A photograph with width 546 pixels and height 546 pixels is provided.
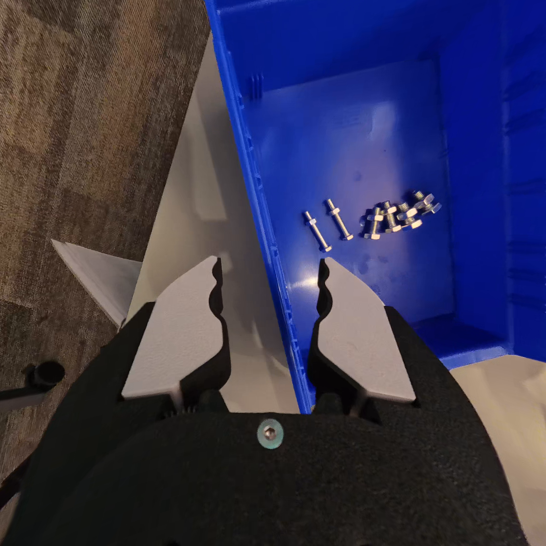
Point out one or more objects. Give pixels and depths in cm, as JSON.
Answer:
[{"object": "blue bin", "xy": [339, 133], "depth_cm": 21.2}]

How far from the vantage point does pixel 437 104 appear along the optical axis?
214mm

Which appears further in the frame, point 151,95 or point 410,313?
point 151,95

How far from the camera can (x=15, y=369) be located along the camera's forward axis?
960 mm

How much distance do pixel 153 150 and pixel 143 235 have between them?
32.0 cm

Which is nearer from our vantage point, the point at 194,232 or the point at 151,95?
the point at 194,232

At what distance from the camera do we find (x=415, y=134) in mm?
218

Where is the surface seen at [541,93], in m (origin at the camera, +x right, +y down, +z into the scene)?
(0.176, -0.117, 0.150)

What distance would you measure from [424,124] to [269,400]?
326 mm

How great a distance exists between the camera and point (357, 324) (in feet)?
0.27

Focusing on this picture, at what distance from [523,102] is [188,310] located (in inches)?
10.09

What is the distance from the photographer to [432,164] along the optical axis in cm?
22.4

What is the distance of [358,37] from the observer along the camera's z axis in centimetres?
16.5

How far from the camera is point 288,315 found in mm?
160

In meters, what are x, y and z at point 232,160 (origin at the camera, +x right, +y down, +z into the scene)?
(-0.038, -0.104, 0.212)

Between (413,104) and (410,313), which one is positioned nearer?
(413,104)

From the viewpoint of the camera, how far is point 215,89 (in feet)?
0.66

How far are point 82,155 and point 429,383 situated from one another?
3.817 feet
